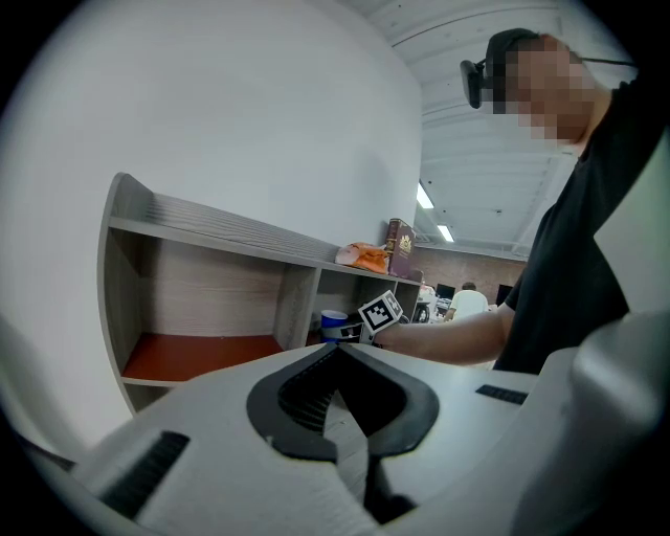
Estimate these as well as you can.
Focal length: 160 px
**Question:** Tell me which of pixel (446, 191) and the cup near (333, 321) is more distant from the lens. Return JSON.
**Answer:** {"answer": "pixel (446, 191)"}

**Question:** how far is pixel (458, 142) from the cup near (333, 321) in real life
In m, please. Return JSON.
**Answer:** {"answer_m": 2.28}

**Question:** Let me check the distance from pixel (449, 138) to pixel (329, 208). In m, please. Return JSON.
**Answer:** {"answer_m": 2.02}

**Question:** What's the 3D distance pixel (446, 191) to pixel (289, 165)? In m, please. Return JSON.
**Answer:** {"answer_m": 3.05}

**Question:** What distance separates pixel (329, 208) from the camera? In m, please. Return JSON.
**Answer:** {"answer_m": 0.43}

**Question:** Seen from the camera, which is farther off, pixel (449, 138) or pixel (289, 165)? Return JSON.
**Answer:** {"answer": "pixel (449, 138)"}

